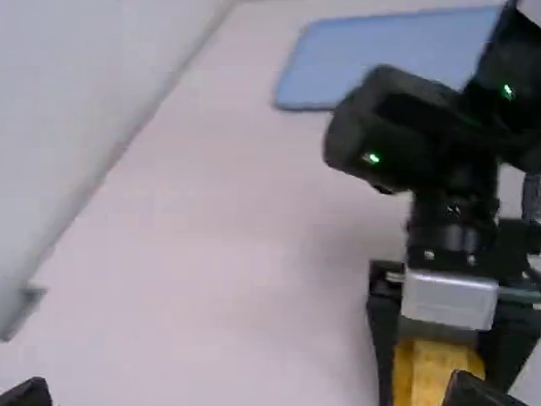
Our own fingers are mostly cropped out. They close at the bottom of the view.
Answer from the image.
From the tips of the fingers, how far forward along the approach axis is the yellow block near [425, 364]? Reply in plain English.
Along where the gripper points, the separation between its tips and the yellow block near [425, 364] is 130 millimeters.
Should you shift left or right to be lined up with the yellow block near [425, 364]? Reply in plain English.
To reach the yellow block near [425, 364], the hand has to go right.
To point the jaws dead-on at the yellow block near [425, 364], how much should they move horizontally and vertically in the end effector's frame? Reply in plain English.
Aligning the claw with the yellow block near [425, 364] in gripper coordinates takes 116 millimeters right and 108 millimeters down.
